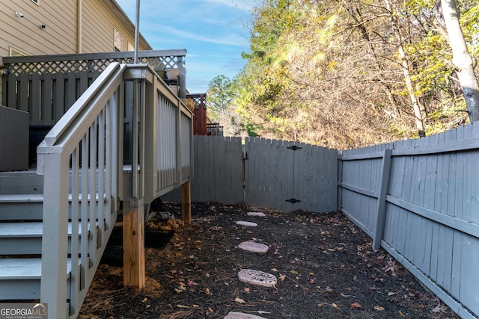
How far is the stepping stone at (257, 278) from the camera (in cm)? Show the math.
Edge pixels: (237, 273), (277, 281)
Physical span ~ 39.5 cm
Span in the image = sqrt((277 - 237)**2 + (281 - 273)**2) = 41 px
Focal length ~ 290 px
Distance from the camera = focal length * physical span / span in the image = 290 * 39.5 / 41 = 279.4 cm
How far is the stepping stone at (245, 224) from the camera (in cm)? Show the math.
Edge pixels: (235, 222), (257, 225)
Physical span ~ 38.5 cm
Span in the image = sqrt((257 - 235)**2 + (225 - 222)**2) = 22 px
Distance from the camera = focal length * physical span / span in the image = 290 * 38.5 / 22 = 507.5 cm
